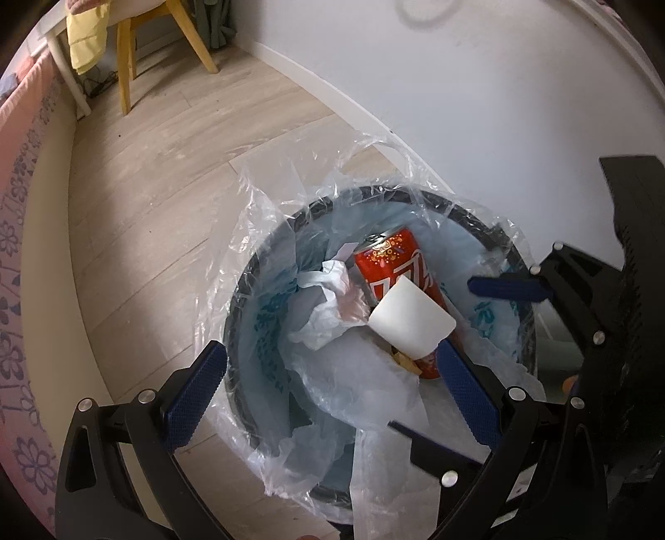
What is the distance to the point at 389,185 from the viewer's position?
188 mm

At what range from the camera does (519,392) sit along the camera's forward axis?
0.063 m

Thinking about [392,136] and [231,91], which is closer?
[392,136]

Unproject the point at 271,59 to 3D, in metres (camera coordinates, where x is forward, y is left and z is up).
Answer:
(0.698, 0.221, 0.802)

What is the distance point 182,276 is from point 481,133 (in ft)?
2.159

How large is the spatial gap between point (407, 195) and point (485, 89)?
335 mm

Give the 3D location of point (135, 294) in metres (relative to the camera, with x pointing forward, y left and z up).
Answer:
(0.455, 0.437, -0.049)

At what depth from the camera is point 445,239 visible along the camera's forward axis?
0.212 m

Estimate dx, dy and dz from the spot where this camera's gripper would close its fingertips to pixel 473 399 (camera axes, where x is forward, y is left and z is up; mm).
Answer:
(-57, -52, -11)

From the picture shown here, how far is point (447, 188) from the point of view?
51.8cm

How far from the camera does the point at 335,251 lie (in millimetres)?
220

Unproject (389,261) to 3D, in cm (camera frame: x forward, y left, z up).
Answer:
(20.2, -4.7, 0.9)

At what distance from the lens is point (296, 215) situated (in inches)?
6.93

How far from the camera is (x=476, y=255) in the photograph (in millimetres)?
206

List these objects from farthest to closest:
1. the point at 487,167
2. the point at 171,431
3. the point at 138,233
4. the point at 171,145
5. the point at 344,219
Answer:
1. the point at 171,145
2. the point at 138,233
3. the point at 487,167
4. the point at 344,219
5. the point at 171,431

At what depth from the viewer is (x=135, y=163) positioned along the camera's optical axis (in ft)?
1.806

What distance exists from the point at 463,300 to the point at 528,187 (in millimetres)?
308

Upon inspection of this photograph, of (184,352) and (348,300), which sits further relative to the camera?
(184,352)

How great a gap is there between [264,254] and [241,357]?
0.231 ft

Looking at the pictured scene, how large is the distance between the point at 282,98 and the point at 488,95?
2.002 feet

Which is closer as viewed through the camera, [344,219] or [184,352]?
[344,219]

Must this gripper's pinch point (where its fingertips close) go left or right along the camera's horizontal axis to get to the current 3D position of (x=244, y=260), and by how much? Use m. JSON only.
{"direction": "left", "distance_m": 0.054}

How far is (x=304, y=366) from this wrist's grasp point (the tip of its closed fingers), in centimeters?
7.8

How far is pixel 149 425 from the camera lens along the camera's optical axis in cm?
5.6

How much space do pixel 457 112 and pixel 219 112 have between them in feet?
2.179

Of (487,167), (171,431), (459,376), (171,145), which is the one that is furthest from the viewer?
(171,145)

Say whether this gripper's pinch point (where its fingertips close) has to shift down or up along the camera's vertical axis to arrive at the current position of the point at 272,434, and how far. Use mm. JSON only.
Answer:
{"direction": "down", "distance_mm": 70}
